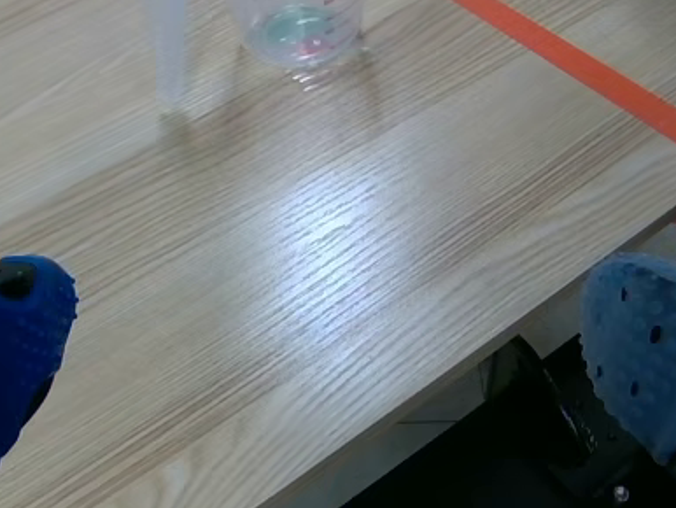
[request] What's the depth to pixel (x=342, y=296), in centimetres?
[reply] Its depth is about 31.2 cm.
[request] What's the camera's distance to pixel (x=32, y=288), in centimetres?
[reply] 9.5 cm from the camera.
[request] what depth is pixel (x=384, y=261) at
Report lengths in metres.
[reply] About 0.321 m from the camera.
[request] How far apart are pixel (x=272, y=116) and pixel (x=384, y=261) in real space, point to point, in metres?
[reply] Roughly 0.115 m in a straight line.
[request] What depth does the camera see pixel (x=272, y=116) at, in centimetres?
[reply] I'd estimate 38.1 cm.
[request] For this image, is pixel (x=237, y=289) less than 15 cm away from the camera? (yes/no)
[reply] No.
